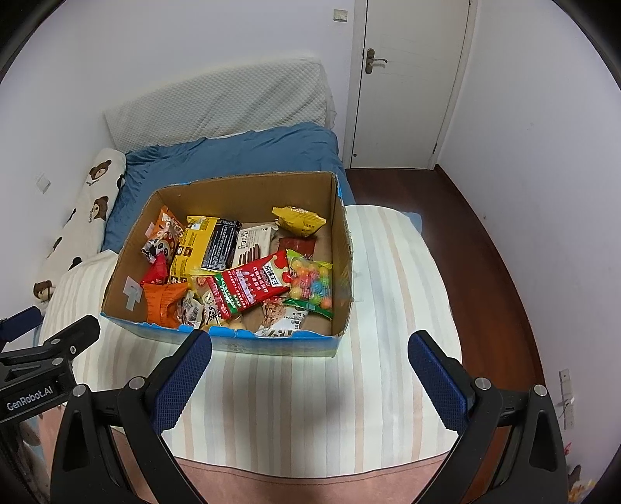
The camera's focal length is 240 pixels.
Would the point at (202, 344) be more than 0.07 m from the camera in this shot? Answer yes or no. yes
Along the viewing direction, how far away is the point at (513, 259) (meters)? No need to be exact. 1.16 m
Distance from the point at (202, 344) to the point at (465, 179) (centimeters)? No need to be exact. 203 cm
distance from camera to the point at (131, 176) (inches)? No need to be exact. 43 in
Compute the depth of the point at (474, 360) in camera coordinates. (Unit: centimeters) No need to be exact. 96 cm
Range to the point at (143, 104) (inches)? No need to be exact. 40 in
